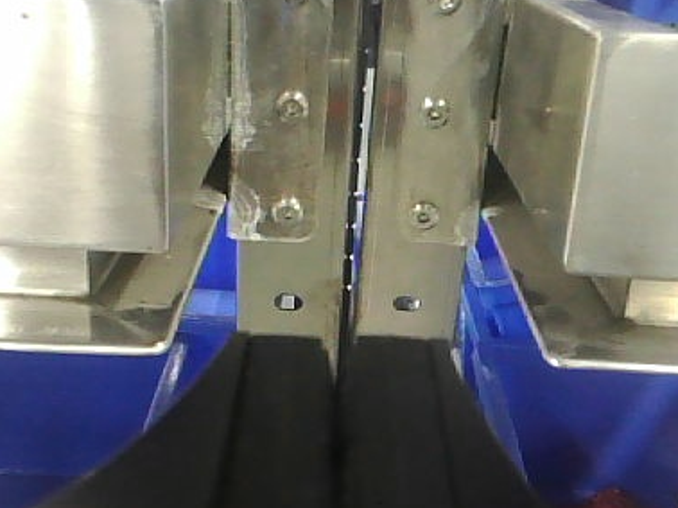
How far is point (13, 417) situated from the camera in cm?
91.4

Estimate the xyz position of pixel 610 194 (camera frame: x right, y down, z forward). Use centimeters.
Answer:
(7.1, -1.6, 23.5)

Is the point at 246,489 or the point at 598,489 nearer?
the point at 246,489

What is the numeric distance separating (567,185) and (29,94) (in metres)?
0.142

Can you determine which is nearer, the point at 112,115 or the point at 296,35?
the point at 112,115

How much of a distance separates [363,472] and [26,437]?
91.4 cm

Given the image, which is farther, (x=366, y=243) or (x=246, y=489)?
(x=366, y=243)

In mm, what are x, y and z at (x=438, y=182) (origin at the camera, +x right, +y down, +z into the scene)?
(43, -31, 383)

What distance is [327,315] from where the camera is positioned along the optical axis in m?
0.409

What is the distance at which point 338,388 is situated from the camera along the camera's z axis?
0.349ft

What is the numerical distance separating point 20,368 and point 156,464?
0.870 m

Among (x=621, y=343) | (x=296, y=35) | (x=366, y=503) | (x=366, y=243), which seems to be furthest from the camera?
(x=366, y=243)

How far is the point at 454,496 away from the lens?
0.084 m

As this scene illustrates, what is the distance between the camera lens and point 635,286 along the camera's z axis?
0.277 m

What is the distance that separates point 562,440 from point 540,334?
67.4 cm

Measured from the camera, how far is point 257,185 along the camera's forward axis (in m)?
0.374

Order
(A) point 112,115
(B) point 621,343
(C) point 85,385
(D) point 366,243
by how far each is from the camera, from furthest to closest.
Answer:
(C) point 85,385 → (D) point 366,243 → (B) point 621,343 → (A) point 112,115

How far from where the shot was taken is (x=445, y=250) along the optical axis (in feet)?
1.315

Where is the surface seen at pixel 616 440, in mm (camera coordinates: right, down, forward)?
(283, 190, 931)

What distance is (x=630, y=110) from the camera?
0.226m

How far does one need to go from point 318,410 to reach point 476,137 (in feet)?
0.946

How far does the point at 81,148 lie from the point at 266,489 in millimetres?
154

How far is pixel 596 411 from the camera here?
92.0 centimetres
